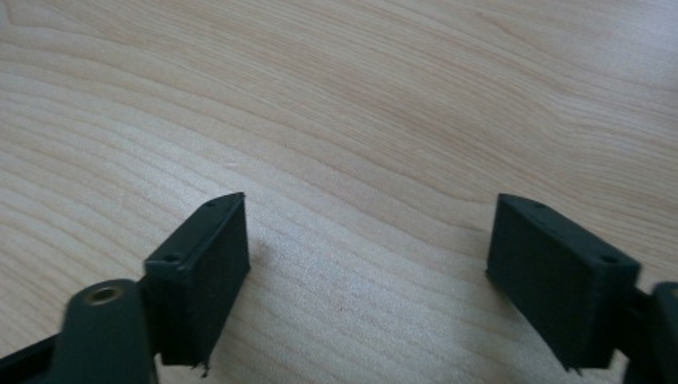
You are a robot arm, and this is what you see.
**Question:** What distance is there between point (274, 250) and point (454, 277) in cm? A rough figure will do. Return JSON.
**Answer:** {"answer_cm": 5}

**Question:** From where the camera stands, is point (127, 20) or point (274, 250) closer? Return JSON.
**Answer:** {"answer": "point (274, 250)"}

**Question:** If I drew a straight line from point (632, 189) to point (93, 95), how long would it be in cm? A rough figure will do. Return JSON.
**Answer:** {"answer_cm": 20}

